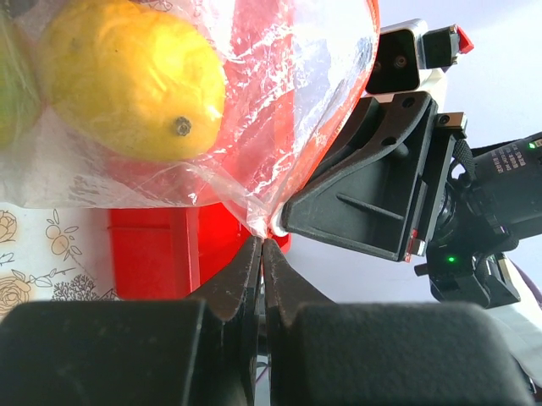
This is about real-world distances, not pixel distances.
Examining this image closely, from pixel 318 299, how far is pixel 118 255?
8.14 inches

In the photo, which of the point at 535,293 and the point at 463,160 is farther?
the point at 535,293

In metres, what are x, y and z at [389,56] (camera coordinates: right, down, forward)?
(0.085, -0.102, 0.224)

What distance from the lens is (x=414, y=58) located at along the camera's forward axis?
0.215 meters

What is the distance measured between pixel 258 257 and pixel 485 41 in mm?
780

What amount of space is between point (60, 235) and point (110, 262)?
0.049m

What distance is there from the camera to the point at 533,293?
0.328m

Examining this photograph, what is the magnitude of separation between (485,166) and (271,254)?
20.2 centimetres

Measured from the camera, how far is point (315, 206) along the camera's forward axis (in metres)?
0.157

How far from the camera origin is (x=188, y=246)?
20.8cm

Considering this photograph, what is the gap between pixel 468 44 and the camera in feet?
0.709

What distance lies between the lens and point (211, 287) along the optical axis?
0.088 metres

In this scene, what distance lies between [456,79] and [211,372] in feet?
2.617

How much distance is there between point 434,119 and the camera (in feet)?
0.648

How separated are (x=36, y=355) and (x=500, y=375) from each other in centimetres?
4.1

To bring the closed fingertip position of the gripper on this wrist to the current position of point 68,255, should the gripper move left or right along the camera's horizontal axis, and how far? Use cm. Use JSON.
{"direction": "left", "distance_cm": 12.6}

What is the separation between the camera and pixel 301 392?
3.3 centimetres

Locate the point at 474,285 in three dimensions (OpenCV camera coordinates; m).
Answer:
(0.171, 0.065, 0.268)

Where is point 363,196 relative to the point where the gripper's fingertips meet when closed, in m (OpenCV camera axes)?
(0.056, -0.023, 0.033)

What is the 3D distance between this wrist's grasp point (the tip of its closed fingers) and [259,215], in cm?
1.5

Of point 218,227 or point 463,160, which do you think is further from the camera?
point 218,227

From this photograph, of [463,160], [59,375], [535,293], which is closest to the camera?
[59,375]

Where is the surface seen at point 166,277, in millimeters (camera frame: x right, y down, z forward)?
(-67, 48, 226)

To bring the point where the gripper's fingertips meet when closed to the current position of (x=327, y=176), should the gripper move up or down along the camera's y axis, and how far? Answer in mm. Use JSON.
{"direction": "up", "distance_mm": 33}

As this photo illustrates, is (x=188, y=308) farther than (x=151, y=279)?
No

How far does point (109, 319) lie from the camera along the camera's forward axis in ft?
0.104

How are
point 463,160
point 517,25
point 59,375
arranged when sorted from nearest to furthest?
point 59,375
point 463,160
point 517,25
